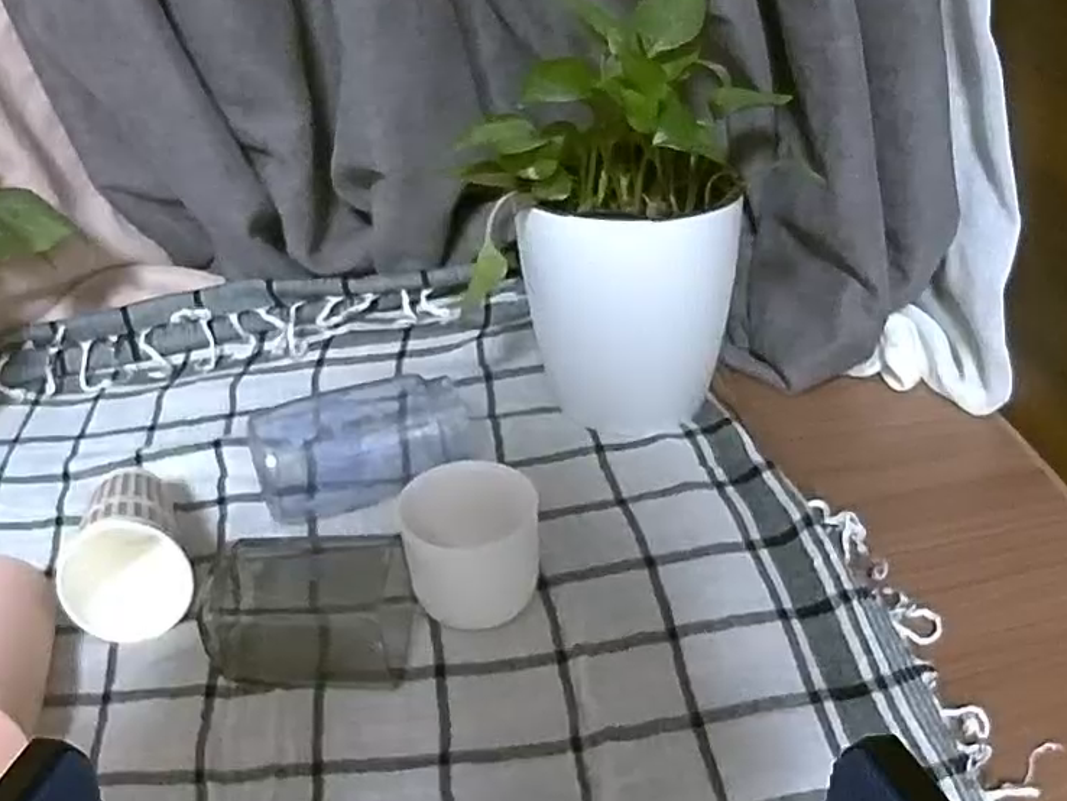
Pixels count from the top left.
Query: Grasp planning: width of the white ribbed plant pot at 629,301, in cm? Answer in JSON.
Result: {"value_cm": 12}
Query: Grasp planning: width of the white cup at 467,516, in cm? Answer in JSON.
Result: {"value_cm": 6}
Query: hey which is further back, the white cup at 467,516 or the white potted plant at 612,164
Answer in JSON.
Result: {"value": "white potted plant"}
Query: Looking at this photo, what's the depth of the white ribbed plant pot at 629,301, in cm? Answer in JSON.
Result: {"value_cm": 50}
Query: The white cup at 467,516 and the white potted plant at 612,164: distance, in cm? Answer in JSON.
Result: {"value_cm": 24}
